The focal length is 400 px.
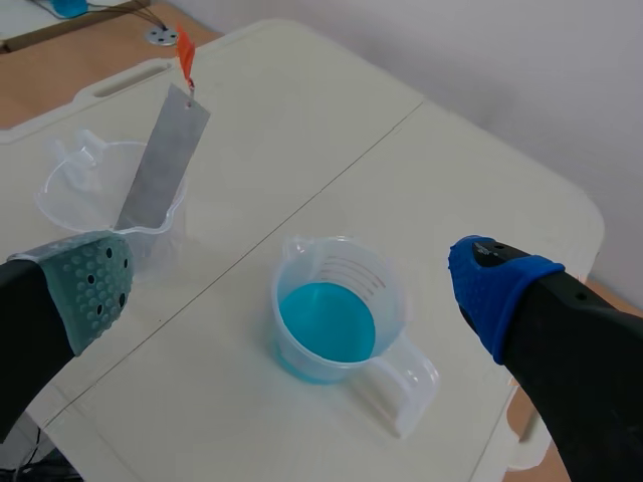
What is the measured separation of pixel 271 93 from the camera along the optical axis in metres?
0.496

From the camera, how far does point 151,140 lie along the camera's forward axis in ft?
0.976

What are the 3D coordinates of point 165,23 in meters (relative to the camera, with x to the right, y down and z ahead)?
(-0.377, -0.499, 0.901)

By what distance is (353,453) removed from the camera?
0.964ft

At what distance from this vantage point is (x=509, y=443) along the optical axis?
31.9cm

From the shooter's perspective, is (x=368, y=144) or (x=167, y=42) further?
(x=167, y=42)

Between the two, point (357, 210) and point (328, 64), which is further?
point (328, 64)

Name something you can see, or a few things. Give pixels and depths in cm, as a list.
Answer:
- blue solution (327, 321): 32.5 cm

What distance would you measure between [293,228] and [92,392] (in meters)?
0.215

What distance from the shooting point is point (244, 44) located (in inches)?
21.16

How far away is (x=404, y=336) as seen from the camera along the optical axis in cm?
26.5

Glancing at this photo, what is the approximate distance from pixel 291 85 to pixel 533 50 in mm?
350

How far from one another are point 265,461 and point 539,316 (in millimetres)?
262

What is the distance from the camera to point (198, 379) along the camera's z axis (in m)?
0.303

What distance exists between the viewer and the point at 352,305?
1.073ft

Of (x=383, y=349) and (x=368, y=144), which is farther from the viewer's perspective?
(x=368, y=144)

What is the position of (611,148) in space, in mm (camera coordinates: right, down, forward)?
(418, -134, 572)
